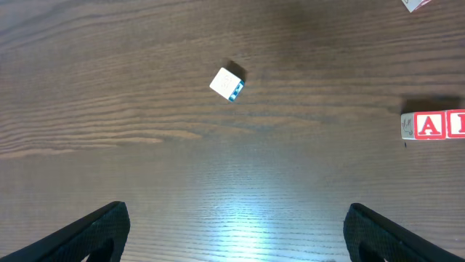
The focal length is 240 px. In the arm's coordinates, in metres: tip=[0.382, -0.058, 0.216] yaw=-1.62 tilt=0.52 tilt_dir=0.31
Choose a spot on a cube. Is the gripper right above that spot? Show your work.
Cube: at (422, 124)
Spot straight below the gripper: (265, 162)
Offset right in the picture ~ 0.169 m
Offset up in the picture ~ 0.049 m
Picture right, in the arm's axes = (cos(yaw), sin(yaw)) = (cos(-1.62), sin(-1.62)) = (-0.049, -0.999)
Picture up, in the arm's axes = (-sin(yaw), cos(yaw)) = (0.999, -0.049)
Move = offset right * picture right + offset up * picture up = 0.169 * (-0.049, -0.999) + 0.049 * (0.999, -0.049) = (0.041, -0.171) m
Goal = tip + move = (0.382, -0.058) + (0.041, -0.171) = (0.423, -0.229) m
Distance to move = sqrt(0.041**2 + (-0.171)**2) = 0.176 m
Lined up (within 0.02 m)? 0.176 >= 0.02, so no
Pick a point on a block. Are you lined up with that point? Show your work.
Block: at (227, 84)
Spot straight below the gripper: (265, 162)
Offset right in the picture ~ -0.047 m
Offset up in the picture ~ 0.100 m
Picture right, in the arm's axes = (cos(yaw), sin(yaw)) = (cos(-1.62), sin(-1.62)) = (-0.049, -0.999)
Picture up, in the arm's axes = (-sin(yaw), cos(yaw)) = (0.999, -0.049)
Move = offset right * picture right + offset up * picture up = -0.047 * (-0.049, -0.999) + 0.100 * (0.999, -0.049) = (0.102, 0.042) m
Goal = tip + move = (0.382, -0.058) + (0.102, 0.042) = (0.484, -0.016) m
Distance to move = sqrt(0.102**2 + 0.042**2) = 0.110 m
Lined up (within 0.02 m)? 0.110 >= 0.02, so no
